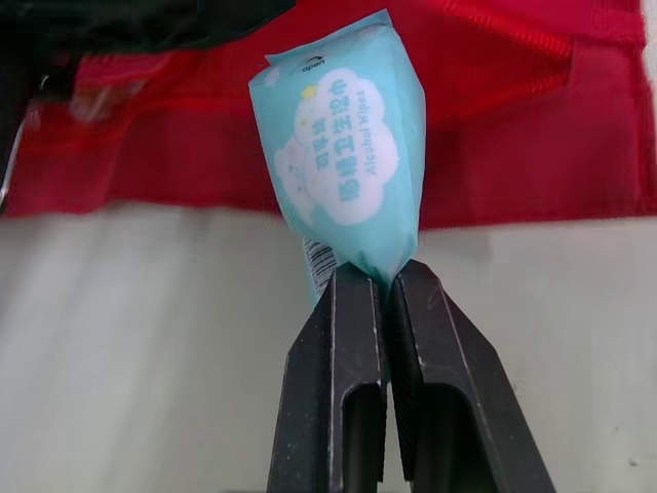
What is the distance between the camera and the surface at 296,124? I need it in mm. 94 mm.
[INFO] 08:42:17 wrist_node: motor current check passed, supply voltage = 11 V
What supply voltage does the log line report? 11 V
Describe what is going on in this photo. A black two-fingered gripper is holding a small light blue packet labelled "Alcohol Wipes", with a white cloud design on it. Behind it, a red fabric item lies on a pale surface. Part of a black object is visible in the upper left corner.
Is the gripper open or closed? The gripper is closed on the item it is holding.
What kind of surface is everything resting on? A plain, pale off-white surface
